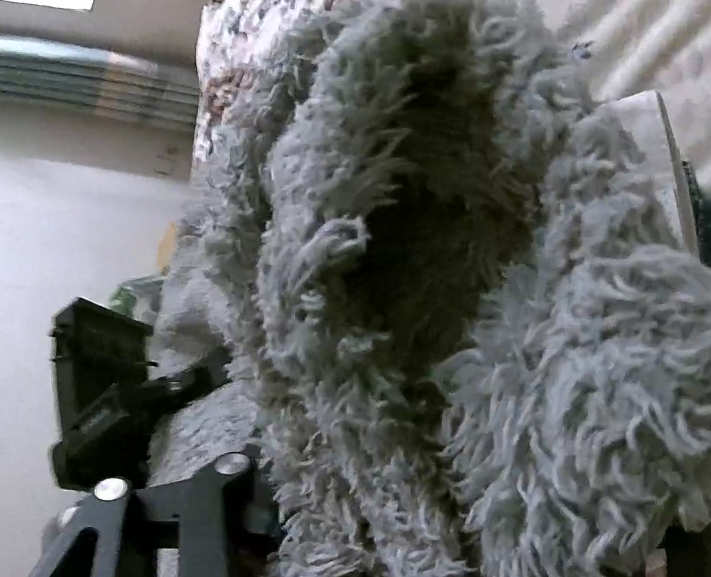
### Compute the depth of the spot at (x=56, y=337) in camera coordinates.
Relative to the camera, the spot at (x=56, y=337) sits at a depth of 0.257 m.

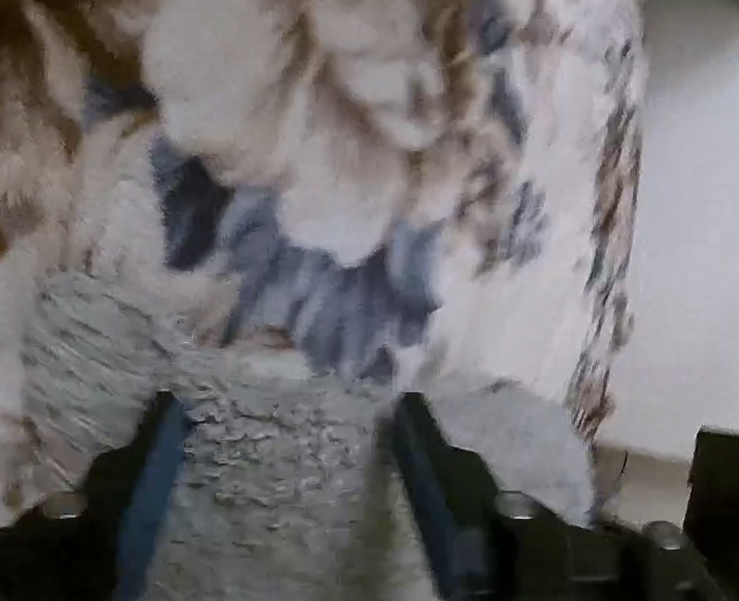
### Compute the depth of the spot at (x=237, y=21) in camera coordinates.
Relative to the camera, the spot at (x=237, y=21) sits at a depth of 0.107 m.

